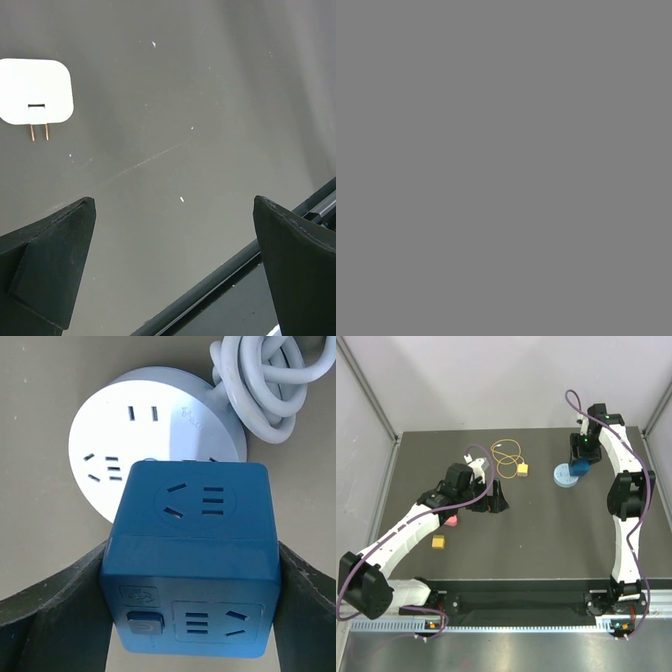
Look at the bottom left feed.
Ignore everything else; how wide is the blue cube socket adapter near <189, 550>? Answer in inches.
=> 2.2 inches.
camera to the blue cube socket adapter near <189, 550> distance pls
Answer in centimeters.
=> 11.3 centimeters.
